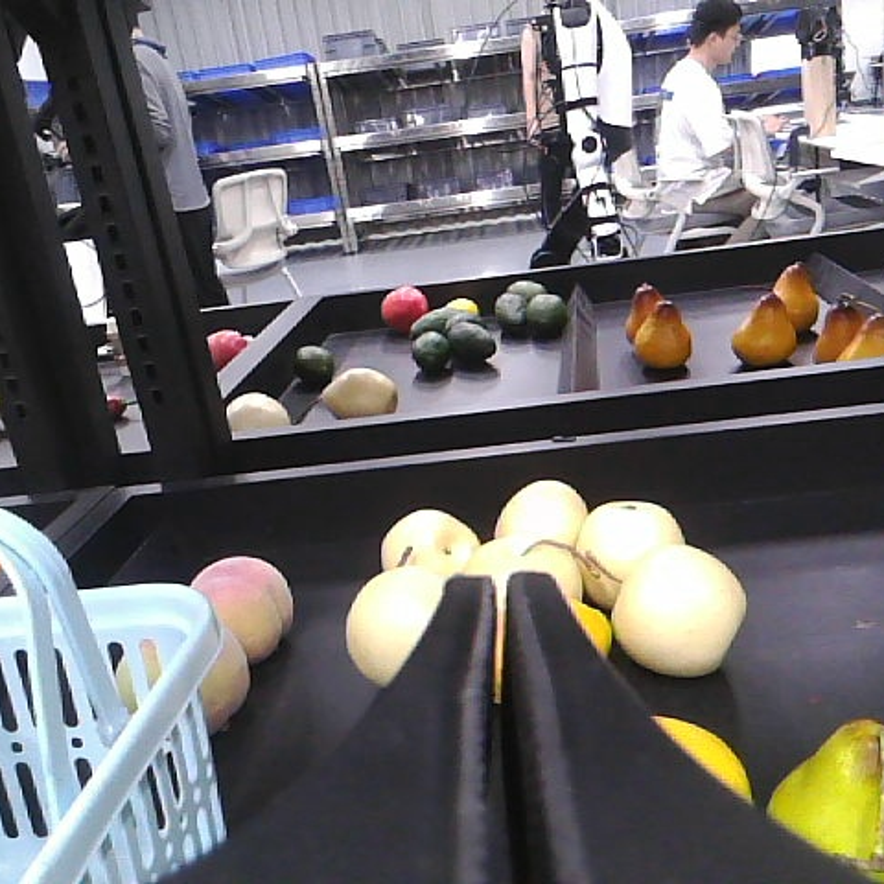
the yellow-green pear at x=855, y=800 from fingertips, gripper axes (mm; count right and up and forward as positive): 153, -217, 197
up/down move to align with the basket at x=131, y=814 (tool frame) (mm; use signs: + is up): -202
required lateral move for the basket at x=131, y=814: left
